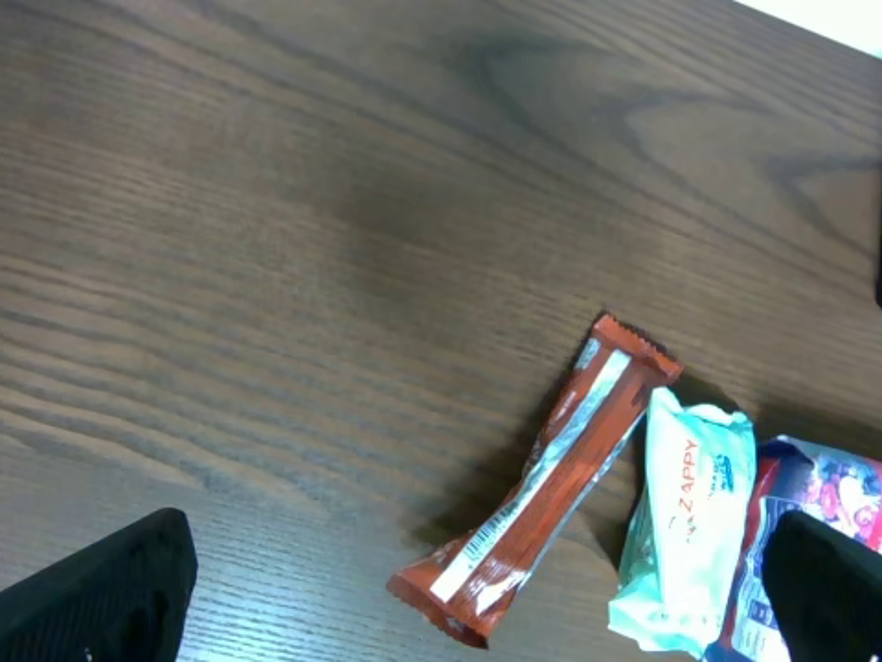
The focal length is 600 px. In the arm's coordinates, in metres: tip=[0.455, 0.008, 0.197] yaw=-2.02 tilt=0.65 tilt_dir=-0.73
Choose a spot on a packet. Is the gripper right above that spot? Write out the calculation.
Packet: pixel (460, 585)
Going straight down, the gripper lands at: (387, 468)
Gap right in the picture ≈ 0.030 m
Gap up in the picture ≈ -0.047 m
Picture right, in the arm's axes = (cos(yaw), sin(yaw)) = (cos(-2.02), sin(-2.02)) = (-0.434, -0.901)
Picture up, in the arm's axes = (-sin(yaw), cos(yaw)) = (0.901, -0.434)
Move = gap right · picture right + gap up · picture up = 0.030 · (-0.434, -0.901) + (-0.047) · (0.901, -0.434) = (-0.055, -0.007) m
Goal = tip + move = (0.455, 0.008) + (-0.055, -0.007) = (0.400, 0.001) m
Distance to move = √((-0.055)² + (-0.007)²) = 0.055 m
Lined up (within 0.02 m)? 0.055 ≥ 0.02, so no
